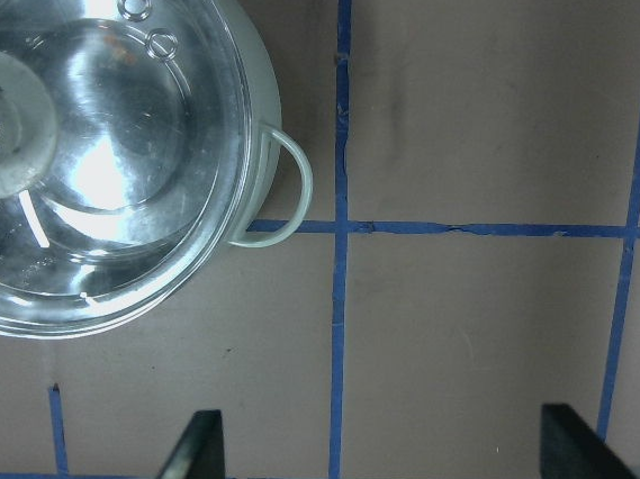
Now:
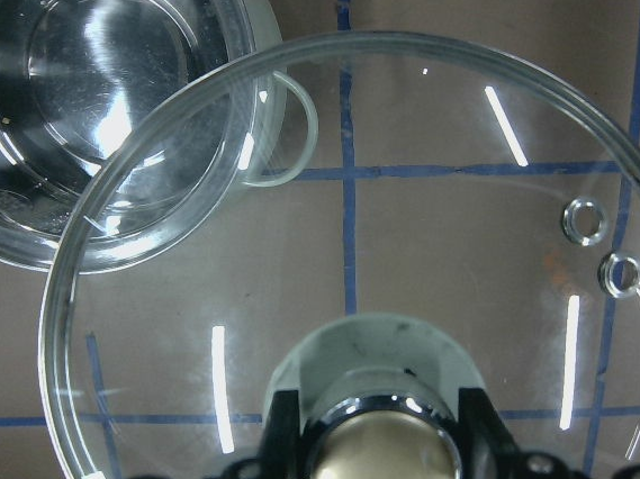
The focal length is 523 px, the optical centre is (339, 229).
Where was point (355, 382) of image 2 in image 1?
out of view
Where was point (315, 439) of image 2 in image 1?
moved
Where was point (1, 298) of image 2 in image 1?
out of view
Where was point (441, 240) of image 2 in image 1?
[435, 299]
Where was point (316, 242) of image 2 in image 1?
[304, 297]
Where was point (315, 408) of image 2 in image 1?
moved
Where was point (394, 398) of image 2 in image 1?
moved
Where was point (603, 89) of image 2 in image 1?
[605, 152]
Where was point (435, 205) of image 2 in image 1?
[430, 263]
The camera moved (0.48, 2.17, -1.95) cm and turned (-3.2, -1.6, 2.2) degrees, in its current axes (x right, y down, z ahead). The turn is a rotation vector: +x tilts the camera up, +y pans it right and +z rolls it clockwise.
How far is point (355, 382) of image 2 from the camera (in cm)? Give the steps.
Same point in image 1: out of view, so can't triangulate
Estimated depth ≈ 14.0 cm
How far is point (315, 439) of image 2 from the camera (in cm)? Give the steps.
Same point in image 1: it moved, so can't triangulate
Estimated depth ≈ 13.3 cm
